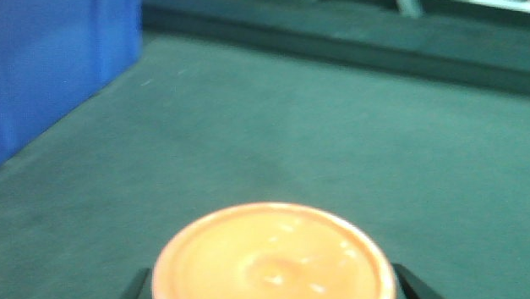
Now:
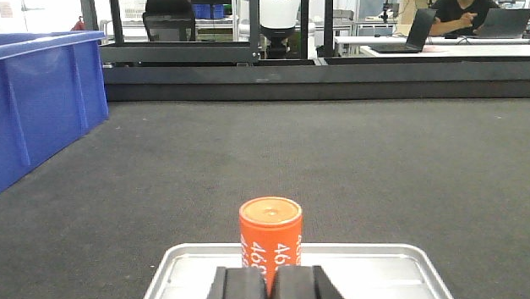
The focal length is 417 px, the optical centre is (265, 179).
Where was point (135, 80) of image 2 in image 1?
[180, 9]
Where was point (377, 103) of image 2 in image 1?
[488, 97]
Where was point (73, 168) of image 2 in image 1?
[72, 158]
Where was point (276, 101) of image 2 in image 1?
[353, 67]
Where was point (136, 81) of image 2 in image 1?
[181, 10]
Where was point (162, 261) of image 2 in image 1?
out of view
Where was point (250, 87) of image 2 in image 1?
[323, 43]
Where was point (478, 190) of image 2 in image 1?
out of view
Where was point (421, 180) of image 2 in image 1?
out of view
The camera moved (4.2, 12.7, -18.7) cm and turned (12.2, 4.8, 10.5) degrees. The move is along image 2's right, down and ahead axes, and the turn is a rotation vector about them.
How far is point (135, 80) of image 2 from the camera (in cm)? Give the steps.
Same point in image 1: (180, 9)
Lens distortion: small
Without the rotation = (180, 9) rotated by (-12.2, -4.8, -10.5) degrees = (128, 123)
Parallax in y = 123 - 80 = 43 px
Pixels from centre = 123 - 179 = -56 px
Depth = (focal length * move down - pixels from centre * move ahead) / parallax = (417 * 12.7 - (-56) * (-18.7)) / 43 = (5295.9 - 1047.2) / 43 = 4248.7 / 43 = 98.8 cm
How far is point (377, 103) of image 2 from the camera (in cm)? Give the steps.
Same point in image 1: (488, 97)
Lens distortion: small
Without the rotation = (488, 97) rotated by (-12.2, -4.8, -10.5) degrees = (430, 154)
Parallax in x = 430 - 377 = 53 px
Pixels from centre = 430 - 265 = 165 px
Depth = (focal length * move right - pixels from centre * move ahead) / parallax = (417 * 4.2 - 165 * (-18.7)) / 53 = (1751.4 - (-3085.5)) / 53 = 4836.9 / 53 = 91.3 cm
